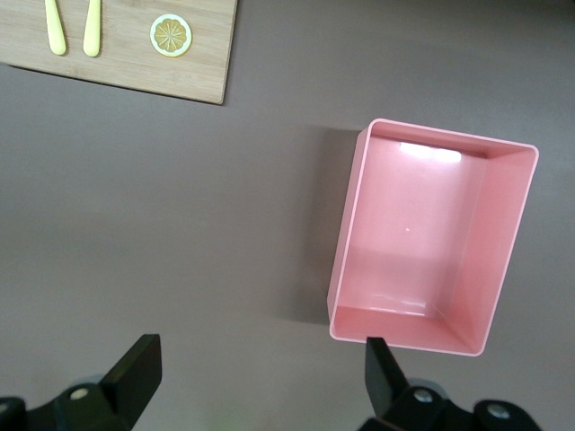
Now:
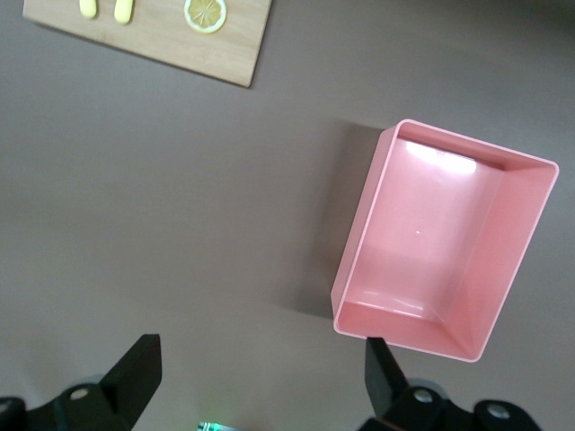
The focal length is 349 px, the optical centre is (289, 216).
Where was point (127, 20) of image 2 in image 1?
[96, 53]
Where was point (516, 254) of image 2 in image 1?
[506, 242]
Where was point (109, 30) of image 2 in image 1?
[80, 64]
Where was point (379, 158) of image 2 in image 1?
[357, 160]
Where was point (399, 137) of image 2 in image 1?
[374, 137]
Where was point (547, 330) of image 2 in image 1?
[553, 316]
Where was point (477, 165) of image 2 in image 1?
[460, 156]
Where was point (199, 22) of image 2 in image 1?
[166, 47]
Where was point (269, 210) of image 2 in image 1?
[255, 223]
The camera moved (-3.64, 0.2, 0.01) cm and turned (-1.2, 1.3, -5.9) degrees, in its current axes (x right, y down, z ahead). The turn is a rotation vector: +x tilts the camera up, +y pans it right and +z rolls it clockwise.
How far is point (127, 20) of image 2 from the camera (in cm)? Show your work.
Match in image 1: (96, 53)
Lens distortion: small
Without the rotation = (96, 53) rotated by (1.2, -1.3, 5.9) degrees = (102, 22)
Disparity in x = 102 - 127 = -25 px
Pixels from centre = 102 - 289 = -187 px
Depth = (focal length * move right - pixels from centre * move ahead) / disparity = (349 * (-3.64) - (-187) * 0.01) / (-25) = (-1270.36 - (-1.87)) / (-25) = -1268.49 / (-25) = 50.7 cm
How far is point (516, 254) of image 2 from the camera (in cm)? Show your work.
Match in image 1: (506, 242)
Lens distortion: small
Without the rotation = (506, 242) rotated by (1.2, -1.3, 5.9) degrees = (491, 256)
Disparity in x = 491 - 516 = -25 px
Pixels from centre = 491 - 289 = 202 px
Depth = (focal length * move right - pixels from centre * move ahead) / disparity = (349 * (-3.64) - 202 * 0.01) / (-25) = (-1270.36 - 2.02) / (-25) = -1272.38 / (-25) = 50.9 cm
